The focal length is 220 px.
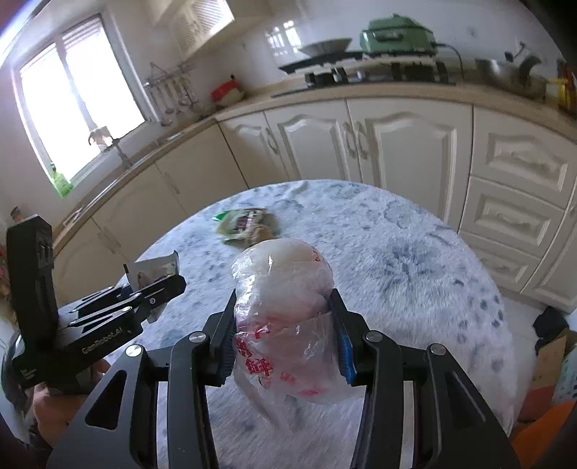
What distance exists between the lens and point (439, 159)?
1.649ft

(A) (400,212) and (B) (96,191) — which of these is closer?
(A) (400,212)

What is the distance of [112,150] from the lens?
42.81 inches

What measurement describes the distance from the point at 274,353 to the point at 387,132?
2.234 ft

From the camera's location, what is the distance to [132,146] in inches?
48.21

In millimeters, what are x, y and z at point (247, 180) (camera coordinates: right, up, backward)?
(-218, 342, -1316)

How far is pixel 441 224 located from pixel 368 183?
0.607 meters

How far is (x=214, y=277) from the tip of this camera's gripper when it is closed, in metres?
0.152

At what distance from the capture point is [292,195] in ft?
1.069

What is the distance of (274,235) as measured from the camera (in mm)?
274

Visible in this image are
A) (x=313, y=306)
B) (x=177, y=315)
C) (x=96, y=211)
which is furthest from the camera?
(x=96, y=211)

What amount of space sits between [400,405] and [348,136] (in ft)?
2.502

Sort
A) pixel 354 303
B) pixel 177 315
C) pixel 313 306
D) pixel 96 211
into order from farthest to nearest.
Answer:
1. pixel 96 211
2. pixel 177 315
3. pixel 354 303
4. pixel 313 306

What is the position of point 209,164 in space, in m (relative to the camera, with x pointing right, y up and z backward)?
(-0.411, 0.401, -1.150)

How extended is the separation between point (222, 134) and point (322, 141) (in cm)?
65.8

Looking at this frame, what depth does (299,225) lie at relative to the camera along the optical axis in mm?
272

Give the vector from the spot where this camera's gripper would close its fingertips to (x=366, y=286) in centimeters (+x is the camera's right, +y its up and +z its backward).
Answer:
(7.2, -0.7, -5.4)

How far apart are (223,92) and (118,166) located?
94.9 centimetres

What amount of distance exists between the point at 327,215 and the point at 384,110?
0.485 meters

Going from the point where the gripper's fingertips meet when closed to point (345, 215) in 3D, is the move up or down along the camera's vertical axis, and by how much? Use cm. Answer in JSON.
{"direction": "up", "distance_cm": 6.1}

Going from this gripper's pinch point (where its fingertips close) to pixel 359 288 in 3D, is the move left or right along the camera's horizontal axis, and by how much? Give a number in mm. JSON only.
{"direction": "right", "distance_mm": 66}

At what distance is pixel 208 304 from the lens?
0.746 ft

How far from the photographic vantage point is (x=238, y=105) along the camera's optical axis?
1.103m

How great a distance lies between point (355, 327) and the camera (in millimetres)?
83

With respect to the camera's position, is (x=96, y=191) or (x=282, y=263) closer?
(x=282, y=263)

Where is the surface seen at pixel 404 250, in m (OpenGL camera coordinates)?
(0.118, -0.014, -0.194)

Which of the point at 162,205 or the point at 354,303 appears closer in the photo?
the point at 354,303
